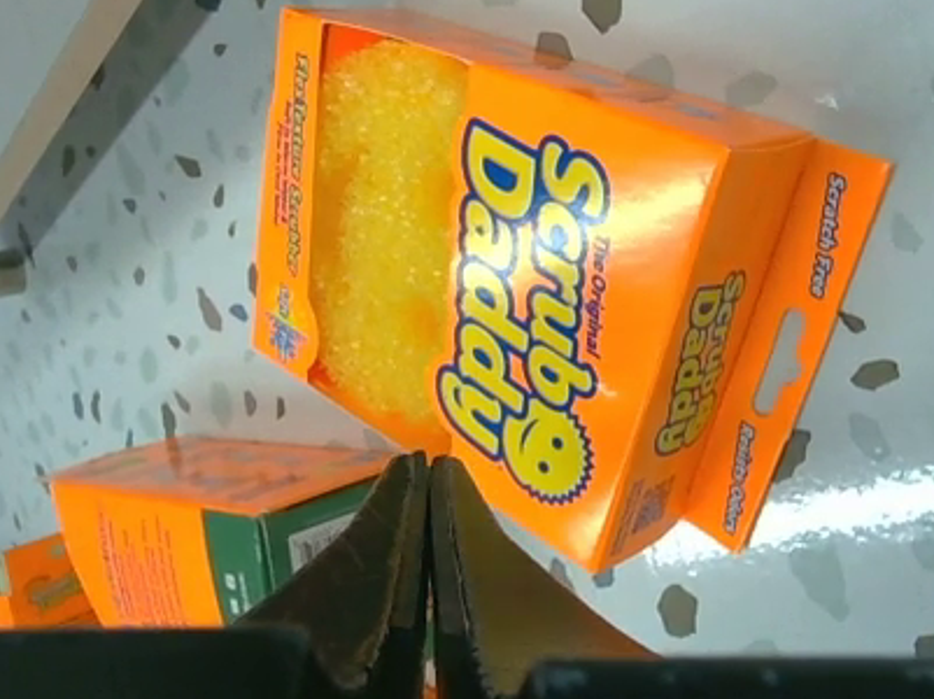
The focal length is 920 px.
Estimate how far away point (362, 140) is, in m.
0.231
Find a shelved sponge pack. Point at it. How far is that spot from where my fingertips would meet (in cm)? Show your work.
Where the fingertips would meet: at (429, 479), depth ≈ 14.9 cm
Shelved sponge pack: at (541, 262), depth ≈ 20.0 cm
Forward = object depth - fingertip depth = 20.0 - 14.9 = 5.1 cm
Right of the fingertips ≈ 2.4 cm
Down from the fingertips ≈ -4.1 cm
Total distance = √(forward² + right² + down²) = √(5.1² + 2.4² + (-4.1)²) = 7.0 cm
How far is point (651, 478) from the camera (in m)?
0.207
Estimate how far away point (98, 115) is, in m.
0.401
